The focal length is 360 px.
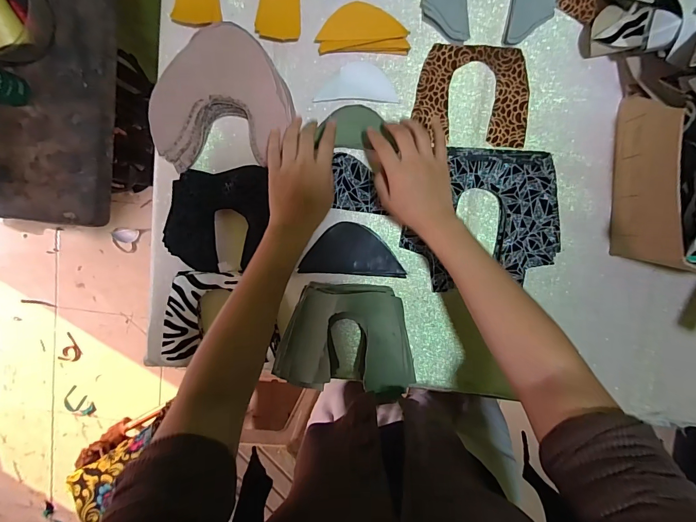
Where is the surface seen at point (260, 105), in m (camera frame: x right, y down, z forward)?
(-0.111, -0.198, 0.463)

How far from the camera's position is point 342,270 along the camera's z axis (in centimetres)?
49.4

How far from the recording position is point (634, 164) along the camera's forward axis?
42.7 centimetres

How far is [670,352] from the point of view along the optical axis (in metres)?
0.49

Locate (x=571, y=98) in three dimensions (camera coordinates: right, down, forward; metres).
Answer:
(0.283, -0.207, 0.462)

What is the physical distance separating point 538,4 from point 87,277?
1456 millimetres

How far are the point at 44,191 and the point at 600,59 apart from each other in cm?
76.4

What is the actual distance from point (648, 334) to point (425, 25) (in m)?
0.50

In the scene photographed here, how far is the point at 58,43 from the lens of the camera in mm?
495

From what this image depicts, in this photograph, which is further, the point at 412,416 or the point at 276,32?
the point at 276,32

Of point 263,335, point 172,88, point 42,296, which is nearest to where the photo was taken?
point 263,335

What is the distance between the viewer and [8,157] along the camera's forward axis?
51.1 centimetres

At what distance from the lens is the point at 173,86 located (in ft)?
1.49

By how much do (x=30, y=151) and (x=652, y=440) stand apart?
76.3cm

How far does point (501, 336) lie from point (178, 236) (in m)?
0.41

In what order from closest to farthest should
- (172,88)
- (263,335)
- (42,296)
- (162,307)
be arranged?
(263,335), (172,88), (162,307), (42,296)

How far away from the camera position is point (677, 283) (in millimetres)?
474

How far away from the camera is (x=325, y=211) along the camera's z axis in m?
0.43

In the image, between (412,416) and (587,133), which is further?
(587,133)

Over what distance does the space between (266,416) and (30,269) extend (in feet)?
3.27

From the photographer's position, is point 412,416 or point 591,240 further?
point 591,240

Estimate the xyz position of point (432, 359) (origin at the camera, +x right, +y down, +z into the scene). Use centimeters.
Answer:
(11.8, 13.7, 50.8)

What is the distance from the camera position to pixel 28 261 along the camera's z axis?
51.62 inches
